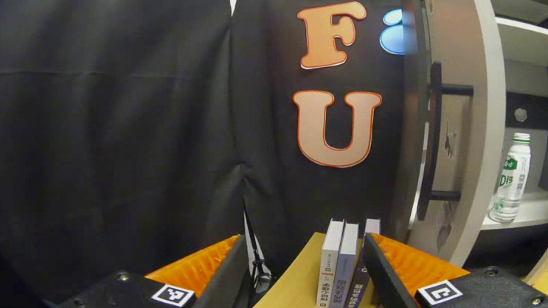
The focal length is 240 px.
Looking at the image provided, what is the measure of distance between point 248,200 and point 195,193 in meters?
0.275

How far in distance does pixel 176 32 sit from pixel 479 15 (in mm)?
828

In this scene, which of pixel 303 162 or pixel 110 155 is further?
pixel 303 162

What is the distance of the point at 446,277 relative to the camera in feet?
0.238

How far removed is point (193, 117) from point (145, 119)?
0.658 ft

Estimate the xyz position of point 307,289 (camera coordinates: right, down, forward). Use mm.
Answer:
(76, 445, 565)

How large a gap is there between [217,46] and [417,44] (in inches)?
31.08

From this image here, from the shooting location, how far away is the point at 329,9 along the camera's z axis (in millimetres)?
780

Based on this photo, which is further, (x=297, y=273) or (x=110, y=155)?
(x=297, y=273)

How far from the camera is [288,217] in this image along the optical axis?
1038mm

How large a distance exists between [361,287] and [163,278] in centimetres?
50.2

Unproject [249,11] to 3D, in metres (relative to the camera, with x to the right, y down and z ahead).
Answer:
(-0.142, -0.756, 0.926)

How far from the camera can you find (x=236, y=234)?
0.948 metres

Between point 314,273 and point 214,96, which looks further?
point 214,96

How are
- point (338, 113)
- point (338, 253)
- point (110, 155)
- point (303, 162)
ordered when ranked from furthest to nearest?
point (303, 162)
point (338, 113)
point (110, 155)
point (338, 253)

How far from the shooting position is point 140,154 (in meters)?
0.580

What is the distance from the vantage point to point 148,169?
60.5cm

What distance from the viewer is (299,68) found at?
2.854ft

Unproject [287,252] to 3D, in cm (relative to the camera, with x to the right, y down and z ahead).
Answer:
(4.8, 53.8, 104.3)

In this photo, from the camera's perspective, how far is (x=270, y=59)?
921 mm

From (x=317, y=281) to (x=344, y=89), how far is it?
2.448 ft

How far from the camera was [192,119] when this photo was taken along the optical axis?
0.764 meters

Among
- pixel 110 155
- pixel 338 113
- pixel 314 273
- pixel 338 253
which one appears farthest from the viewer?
pixel 338 113
